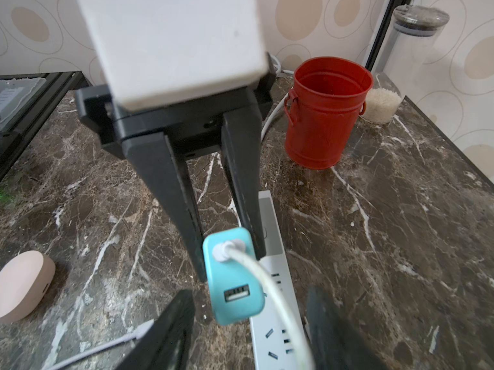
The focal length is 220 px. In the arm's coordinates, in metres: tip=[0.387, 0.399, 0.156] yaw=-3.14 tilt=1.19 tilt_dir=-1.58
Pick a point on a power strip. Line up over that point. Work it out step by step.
Power strip: pixel (273, 350)
Spot straight below the gripper: (250, 304)
Error right in the image ≈ 0.021 m
Error up in the image ≈ -0.008 m
Image right, in the arm's axes = (cos(yaw), sin(yaw)) = (cos(-3.14), sin(-3.14)) = (-1.000, -0.002)
Image up, in the arm's axes = (-sin(yaw), cos(yaw)) = (0.002, -1.000)
Move = error right · image right + error up · image up = 0.021 · (-1.000, -0.002) + (-0.008) · (0.002, -1.000) = (-0.021, 0.008) m
Goal = tip + move = (0.387, 0.399) + (-0.021, 0.008) = (0.366, 0.407) m
Distance to move = √((-0.021)² + 0.008²) = 0.022 m
Lined up already (within 0.02 m)? 0.022 ≥ 0.02, so no
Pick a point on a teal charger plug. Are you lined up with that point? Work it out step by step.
Teal charger plug: pixel (236, 291)
Spot straight below the gripper: (250, 304)
Error right in the image ≈ -0.007 m
Error up in the image ≈ 0.005 m
Image right, in the arm's axes = (cos(yaw), sin(yaw)) = (cos(-3.14), sin(-3.14)) = (-1.000, -0.002)
Image up, in the arm's axes = (-sin(yaw), cos(yaw)) = (0.002, -1.000)
Move = error right · image right + error up · image up = -0.007 · (-1.000, -0.002) + 0.005 · (0.002, -1.000) = (0.007, -0.005) m
Goal = tip + move = (0.387, 0.399) + (0.007, -0.005) = (0.394, 0.394) m
Distance to move = √(0.007² + (-0.005)²) = 0.009 m
Lined up (within 0.02 m)? 0.009 < 0.02, so yes
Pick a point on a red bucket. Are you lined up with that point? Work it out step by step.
Red bucket: pixel (333, 83)
Spot straight below the gripper: (250, 304)
Error right in the image ≈ 0.119 m
Error up in the image ≈ 0.278 m
Image right, in the arm's axes = (cos(yaw), sin(yaw)) = (cos(-3.14), sin(-3.14)) = (-1.000, -0.002)
Image up, in the arm's axes = (-sin(yaw), cos(yaw)) = (0.002, -1.000)
Move = error right · image right + error up · image up = 0.119 · (-1.000, -0.002) + 0.278 · (0.002, -1.000) = (-0.118, -0.278) m
Goal = tip + move = (0.387, 0.399) + (-0.118, -0.278) = (0.269, 0.121) m
Distance to move = √((-0.118)² + (-0.278)²) = 0.302 m
Lined up (within 0.02 m)? 0.302 ≥ 0.02, so no
